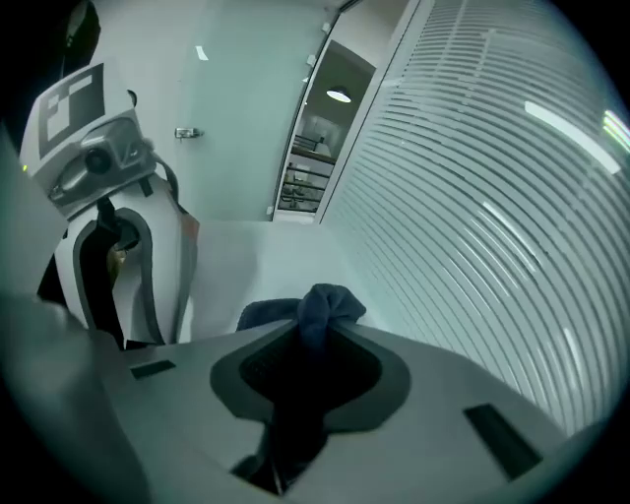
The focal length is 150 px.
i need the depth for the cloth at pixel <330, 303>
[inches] 4.2 inches
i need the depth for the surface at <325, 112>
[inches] 80.5 inches
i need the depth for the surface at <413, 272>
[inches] 11.7 inches
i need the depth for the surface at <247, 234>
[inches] 7.5 inches
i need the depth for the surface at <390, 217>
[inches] 13.7 inches
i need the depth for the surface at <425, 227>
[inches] 10.8 inches
